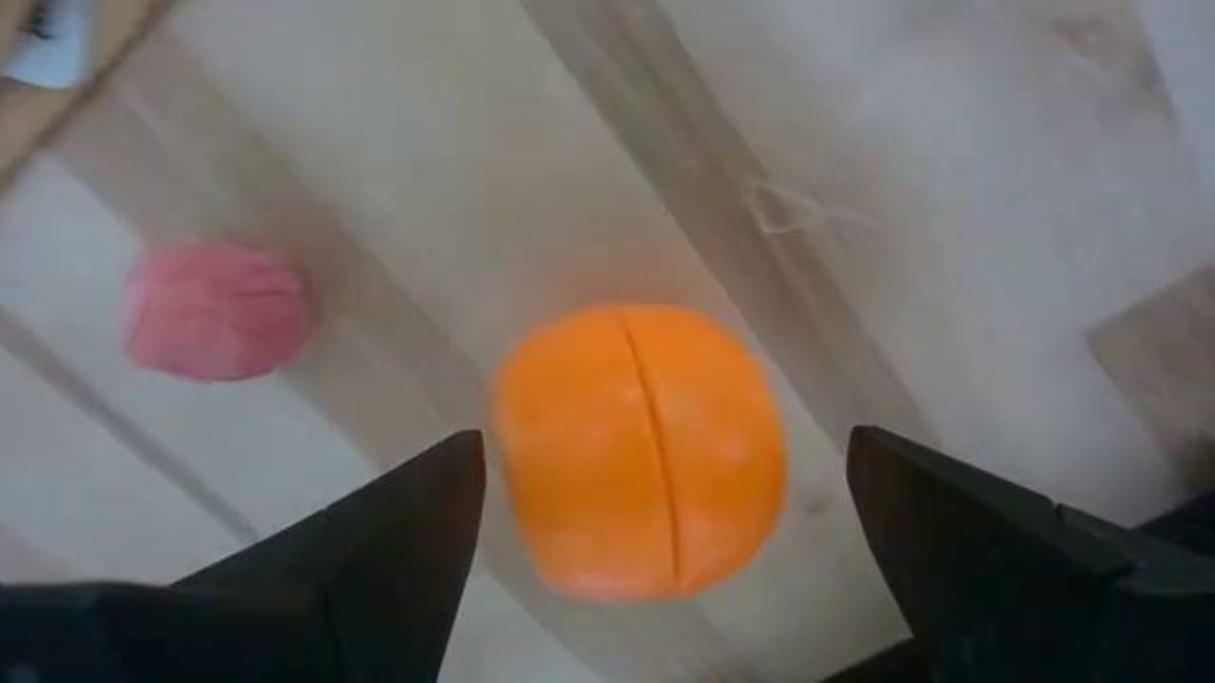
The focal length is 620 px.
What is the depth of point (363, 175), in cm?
12.1
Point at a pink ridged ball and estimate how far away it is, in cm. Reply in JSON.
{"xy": [217, 300], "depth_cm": 11.0}
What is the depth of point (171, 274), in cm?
10.9
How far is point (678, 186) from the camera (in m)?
0.122
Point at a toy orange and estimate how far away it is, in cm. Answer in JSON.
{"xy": [635, 408], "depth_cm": 9.3}
